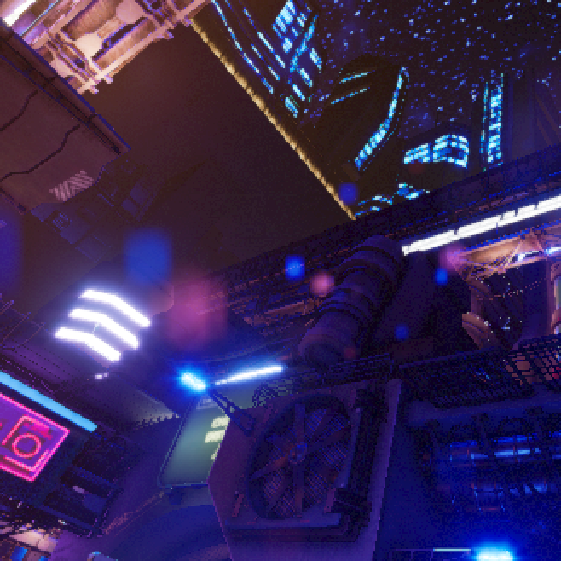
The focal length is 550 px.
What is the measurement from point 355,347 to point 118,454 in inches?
633

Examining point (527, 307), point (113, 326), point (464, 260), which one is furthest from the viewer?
point (113, 326)

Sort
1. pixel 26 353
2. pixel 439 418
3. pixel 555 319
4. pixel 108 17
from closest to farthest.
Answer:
pixel 439 418 → pixel 108 17 → pixel 26 353 → pixel 555 319

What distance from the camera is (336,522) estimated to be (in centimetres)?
1344

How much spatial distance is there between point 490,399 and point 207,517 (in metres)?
18.4

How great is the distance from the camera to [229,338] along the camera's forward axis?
40.7 meters

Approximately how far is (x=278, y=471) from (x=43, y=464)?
1681cm

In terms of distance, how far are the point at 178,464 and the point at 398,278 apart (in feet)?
47.5

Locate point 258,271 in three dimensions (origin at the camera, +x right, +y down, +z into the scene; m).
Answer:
(-2.12, -1.02, 67.61)

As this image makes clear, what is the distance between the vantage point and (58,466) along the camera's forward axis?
2921cm

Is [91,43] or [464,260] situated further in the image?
[464,260]

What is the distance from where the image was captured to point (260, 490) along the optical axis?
652 inches

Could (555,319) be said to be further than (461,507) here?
Yes

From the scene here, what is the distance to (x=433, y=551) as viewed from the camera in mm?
12956

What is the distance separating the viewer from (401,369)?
46.2 ft

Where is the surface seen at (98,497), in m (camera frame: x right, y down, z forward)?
(-9.12, 11.30, 30.85)

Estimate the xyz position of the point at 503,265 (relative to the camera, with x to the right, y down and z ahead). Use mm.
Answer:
(20396, -1362, 46744)

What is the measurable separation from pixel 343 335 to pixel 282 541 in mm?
9766

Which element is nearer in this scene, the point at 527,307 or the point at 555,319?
the point at 555,319

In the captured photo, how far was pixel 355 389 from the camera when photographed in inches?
623

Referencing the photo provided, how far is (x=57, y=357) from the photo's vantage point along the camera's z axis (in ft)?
89.1

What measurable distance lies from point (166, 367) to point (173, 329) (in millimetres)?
2563

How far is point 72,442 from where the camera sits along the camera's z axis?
2958 cm
